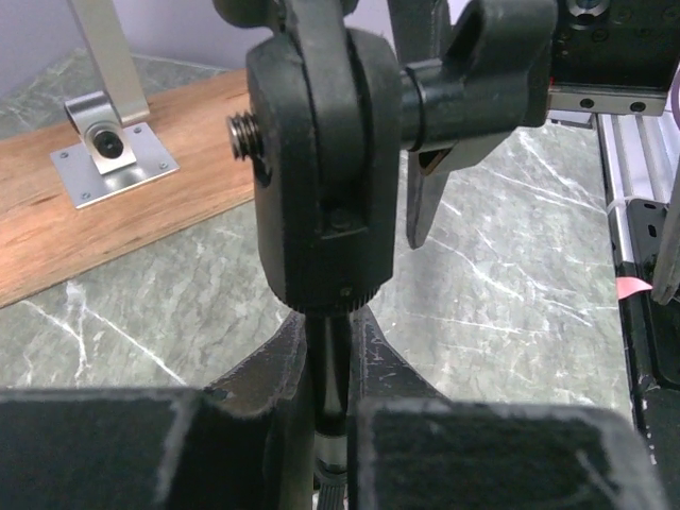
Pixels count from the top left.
Tell me the distance from the viewpoint to pixel (424,440). In cm, please. Digits only. 3.2
How far from pixel (336,129) is pixel (424,440) in cm? Digits only. 4.8
So how far away from us is pixel (336,129) in this picture in cm? Digits only. 6.7
Please determine how far apart pixel (138,315) and pixel (504,204) are. In cm, please. Digits only. 34.1
Now determine: pixel (504,204) or pixel (126,296), which is farther from the camera? pixel (504,204)
how far away is pixel (116,323) from the camera in this shot
In cm, please. Digits only. 35.7
Is it more than 20 centimetres from the camera to pixel (138,315)? Yes
